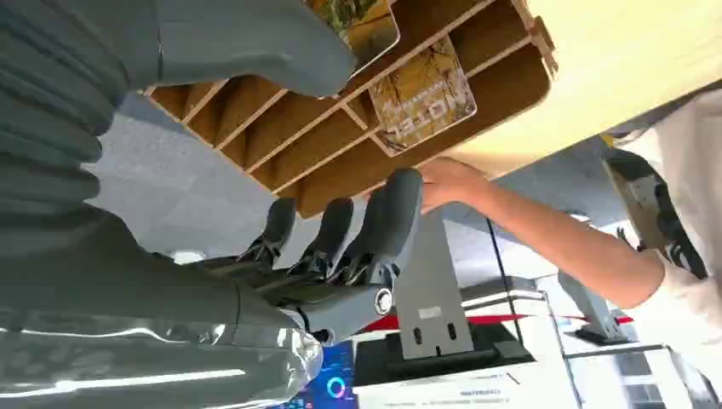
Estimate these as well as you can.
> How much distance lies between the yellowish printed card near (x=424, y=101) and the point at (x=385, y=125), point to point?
0.027 m
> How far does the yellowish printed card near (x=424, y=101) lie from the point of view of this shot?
0.178 m
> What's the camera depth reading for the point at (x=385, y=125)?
0.196 m
